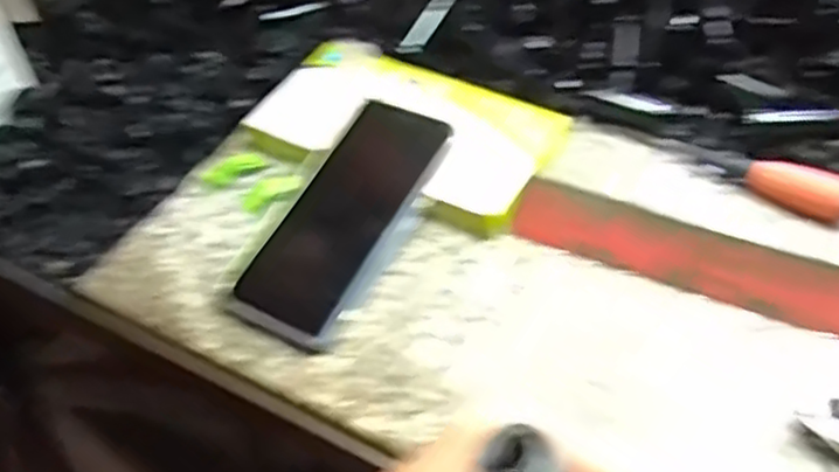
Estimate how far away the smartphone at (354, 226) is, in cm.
47.3
